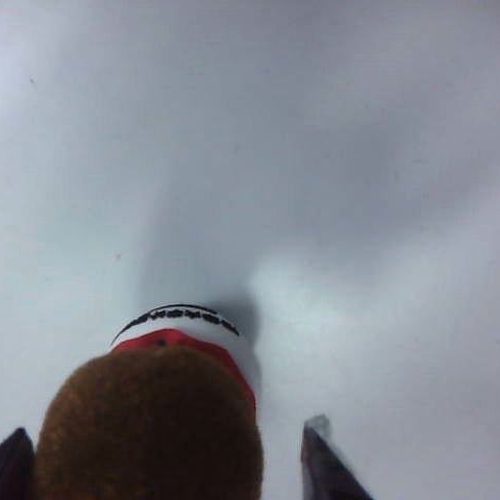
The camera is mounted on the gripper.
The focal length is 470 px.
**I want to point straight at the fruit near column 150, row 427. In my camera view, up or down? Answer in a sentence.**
From the wrist cam's viewpoint, getting the tool on the fruit near column 150, row 427 means going up.

